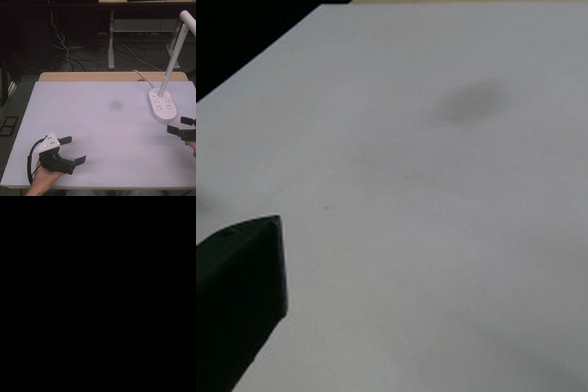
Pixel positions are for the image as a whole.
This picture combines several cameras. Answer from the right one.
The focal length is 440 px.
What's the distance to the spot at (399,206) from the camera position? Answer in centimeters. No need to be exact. approximately 31 centimeters
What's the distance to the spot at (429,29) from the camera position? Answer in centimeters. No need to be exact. approximately 48 centimeters
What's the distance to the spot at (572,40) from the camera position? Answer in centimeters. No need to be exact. approximately 35 centimeters
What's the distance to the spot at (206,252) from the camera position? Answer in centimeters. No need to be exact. approximately 8 centimeters
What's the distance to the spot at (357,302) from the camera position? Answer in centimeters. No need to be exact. approximately 27 centimeters
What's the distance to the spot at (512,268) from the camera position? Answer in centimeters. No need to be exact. approximately 23 centimeters
